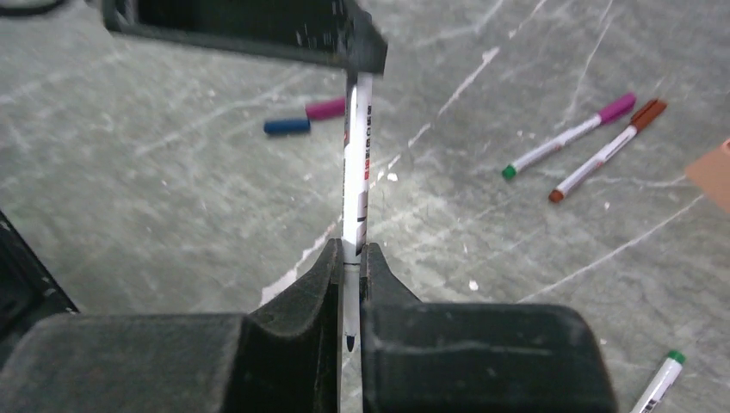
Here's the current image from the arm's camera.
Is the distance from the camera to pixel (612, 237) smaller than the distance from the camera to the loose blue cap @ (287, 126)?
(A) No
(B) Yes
(B)
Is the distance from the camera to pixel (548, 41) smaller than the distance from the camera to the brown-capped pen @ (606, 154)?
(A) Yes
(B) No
(B)
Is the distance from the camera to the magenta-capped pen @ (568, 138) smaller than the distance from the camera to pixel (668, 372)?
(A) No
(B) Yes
(A)
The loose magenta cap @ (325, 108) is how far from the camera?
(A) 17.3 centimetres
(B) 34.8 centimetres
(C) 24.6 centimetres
(B)
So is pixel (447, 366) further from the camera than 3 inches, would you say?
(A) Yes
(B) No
(B)
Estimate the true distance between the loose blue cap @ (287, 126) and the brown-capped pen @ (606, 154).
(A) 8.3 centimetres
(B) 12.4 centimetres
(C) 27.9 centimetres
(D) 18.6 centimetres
(C)
